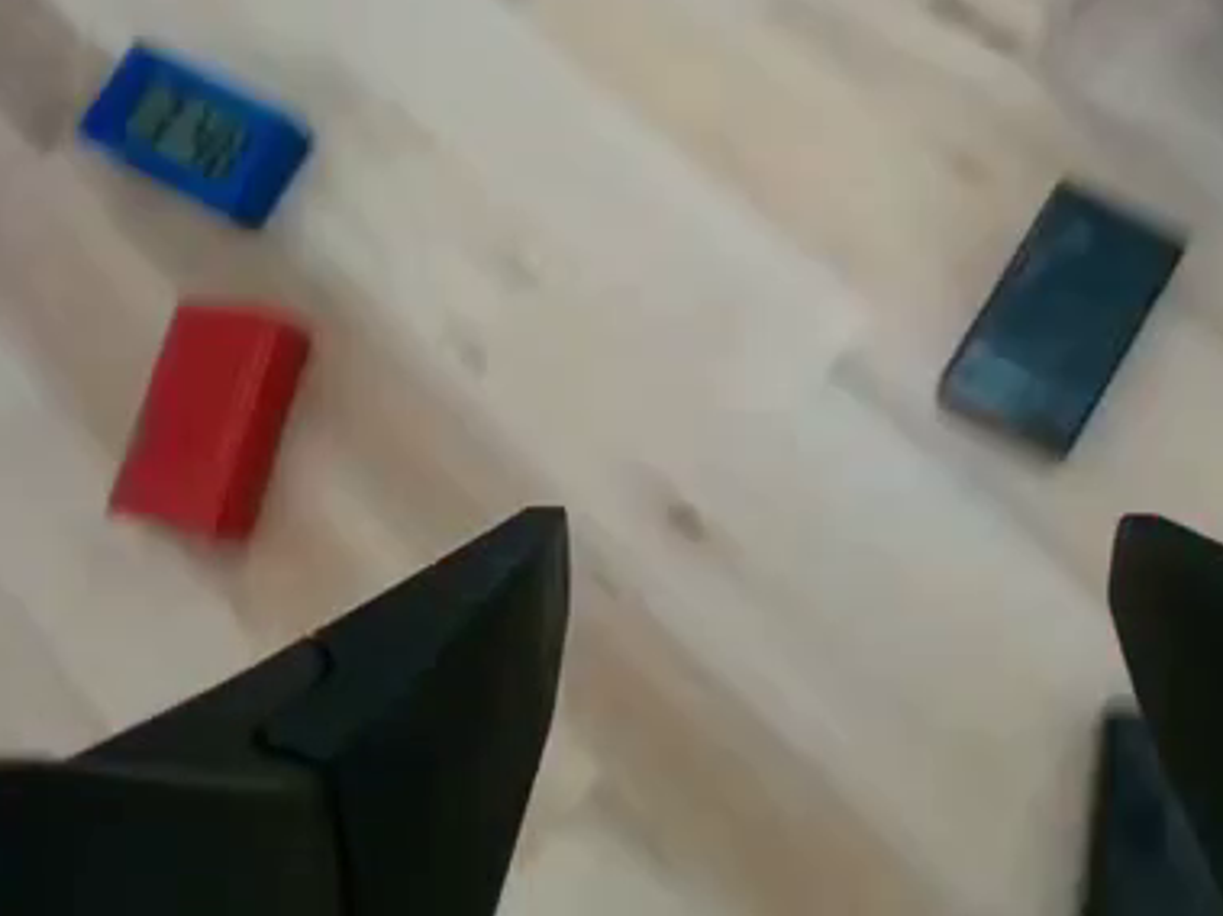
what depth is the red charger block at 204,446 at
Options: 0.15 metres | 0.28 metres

0.28 metres

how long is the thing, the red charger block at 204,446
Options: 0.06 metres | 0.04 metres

0.06 metres

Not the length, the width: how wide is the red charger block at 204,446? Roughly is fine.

0.04 metres

